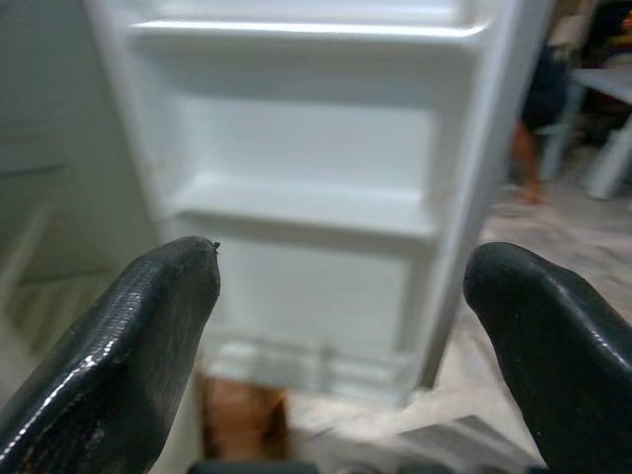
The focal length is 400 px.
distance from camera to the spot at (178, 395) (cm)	7.9
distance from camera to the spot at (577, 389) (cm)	6.5
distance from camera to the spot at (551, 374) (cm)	7.1
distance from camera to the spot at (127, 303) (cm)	6.6
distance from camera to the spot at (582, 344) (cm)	6.5
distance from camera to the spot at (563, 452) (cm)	6.8
